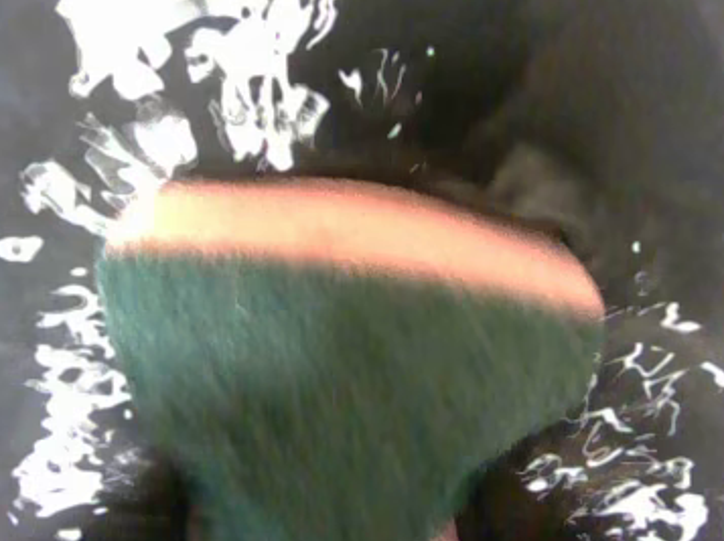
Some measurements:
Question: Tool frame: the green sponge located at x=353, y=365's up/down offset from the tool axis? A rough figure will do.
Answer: Up 2 centimeters.

